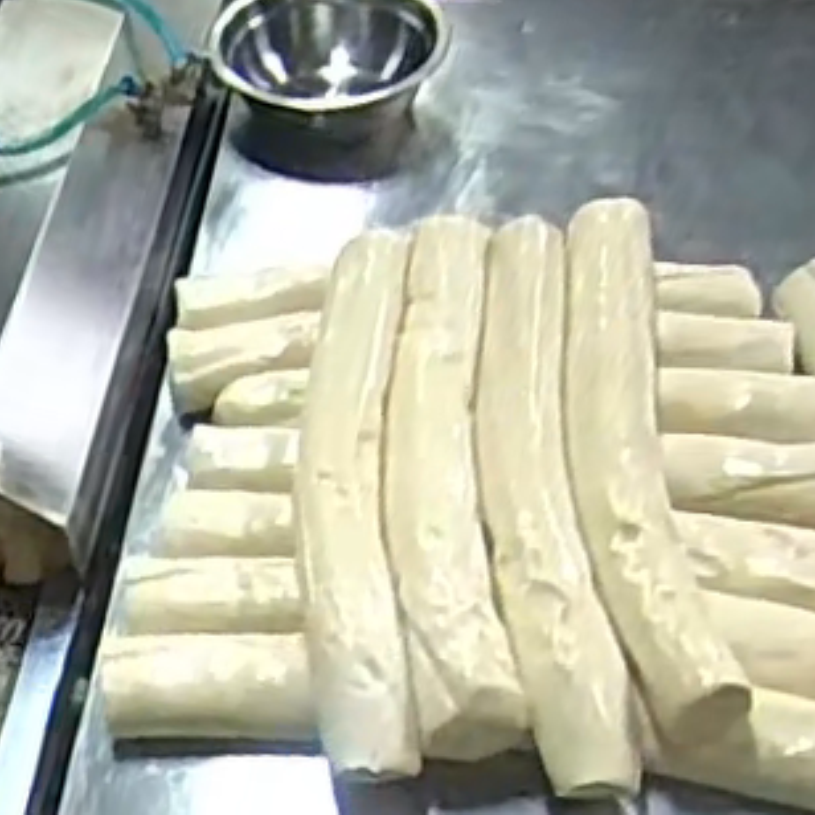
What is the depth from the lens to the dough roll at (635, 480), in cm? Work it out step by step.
Opposite edges: (579, 209), (690, 728)
Actual size parallel to the image plane ~ 28.9 cm
Size in pixels = sqrt((690 - 579)**2 + (728 - 209)**2) = 531 px
Focal length ~ 1480 px
Distance from the camera = focal length * actual size / size in pixels = 1480 * 28.9 / 531 = 80.5 cm
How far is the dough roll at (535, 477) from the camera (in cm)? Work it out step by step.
Opposite edges: (502, 228), (586, 795)
Actual size parallel to the image plane ~ 30.7 cm
Size in pixels = sqrt((586 - 502)**2 + (795 - 228)**2) = 573 px
Distance from the camera = focal length * actual size / size in pixels = 1480 * 30.7 / 573 = 79.3 cm
